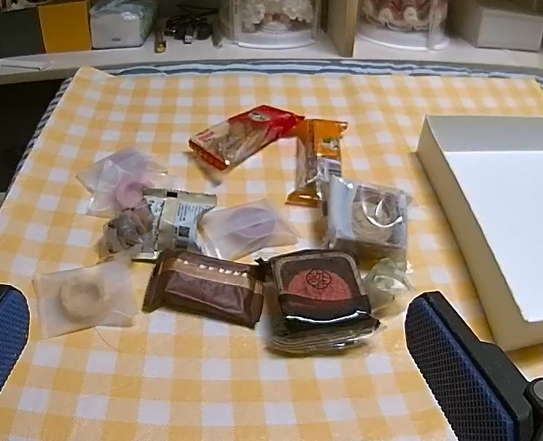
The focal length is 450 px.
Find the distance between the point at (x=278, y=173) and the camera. Around 45.5 centimetres
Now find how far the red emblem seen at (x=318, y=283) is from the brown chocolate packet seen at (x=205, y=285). Around 8.2 centimetres
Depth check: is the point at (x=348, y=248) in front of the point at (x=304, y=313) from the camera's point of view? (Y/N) N
